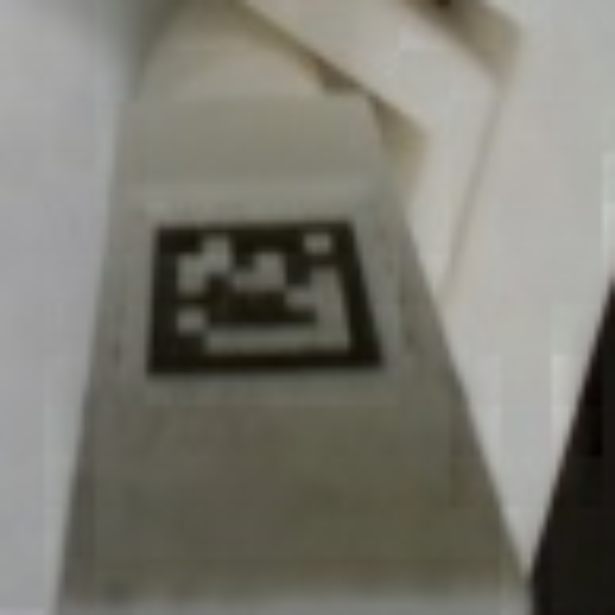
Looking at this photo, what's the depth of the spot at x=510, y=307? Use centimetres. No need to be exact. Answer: 14 cm
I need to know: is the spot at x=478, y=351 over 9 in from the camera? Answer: nope
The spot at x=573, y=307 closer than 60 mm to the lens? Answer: nope
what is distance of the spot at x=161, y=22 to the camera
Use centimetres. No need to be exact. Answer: 15 cm
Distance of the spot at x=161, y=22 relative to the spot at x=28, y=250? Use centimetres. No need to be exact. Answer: 3 cm
